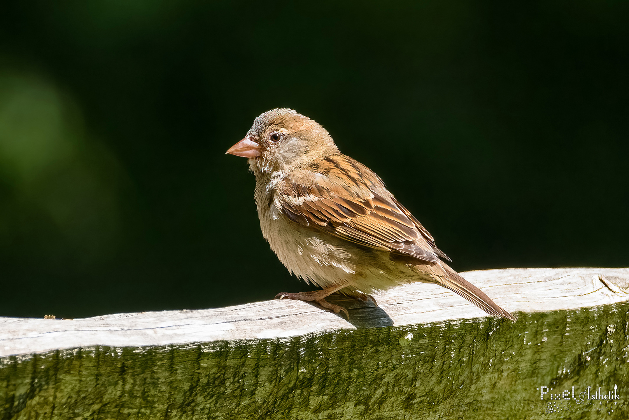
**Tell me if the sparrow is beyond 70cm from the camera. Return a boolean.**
False

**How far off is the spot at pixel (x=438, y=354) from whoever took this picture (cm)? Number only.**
27.4

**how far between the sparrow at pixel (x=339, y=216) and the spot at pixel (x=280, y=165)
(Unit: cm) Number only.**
4.7

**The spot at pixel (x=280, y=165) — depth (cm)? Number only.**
34.9

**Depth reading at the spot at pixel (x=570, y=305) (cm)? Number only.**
28.7

